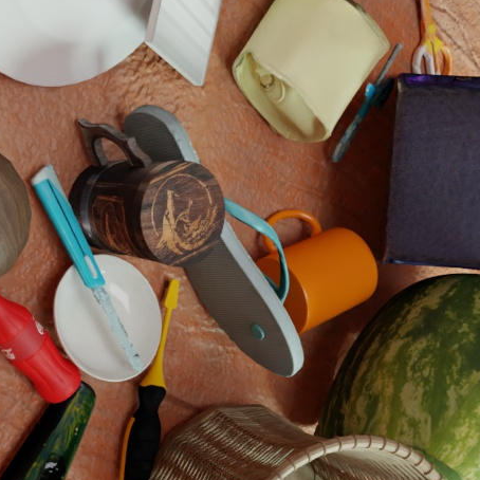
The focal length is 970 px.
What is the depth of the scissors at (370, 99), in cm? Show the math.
Edge pixels: (401, 44), (332, 161)
True size across the line of sight ~ 13.4 cm
Size in the image = sqrt((401 - 332)**2 + (161 - 44)**2) = 136 px
Depth = focal length * true size / size in the image = 970 * 13.4 / 136 = 95.6 cm
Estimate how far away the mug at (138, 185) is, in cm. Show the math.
Edge pixels: (73, 183), (224, 216)
True size across the line of sight ~ 12.1 cm
Size in the image = sqrt((224 - 73)**2 + (216 - 183)**2) = 155 px
Depth = focal length * true size / size in the image = 970 * 12.1 / 155 = 75.7 cm
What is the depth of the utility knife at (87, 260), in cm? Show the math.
Edge pixels: (41, 170), (135, 372)
True size across the line of sight ~ 17.7 cm
Size in the image = sqrt((135 - 41)**2 + (372 - 170)**2) = 223 px
Depth = focal length * true size / size in the image = 970 * 17.7 / 223 = 77.0 cm
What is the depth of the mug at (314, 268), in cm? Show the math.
Edge pixels: (282, 209), (344, 312)
True size across the line of sight ~ 11.3 cm
Size in the image = sqrt((344 - 282)**2 + (312 - 209)**2) = 120 px
Depth = focal length * true size / size in the image = 970 * 11.3 / 120 = 91.3 cm
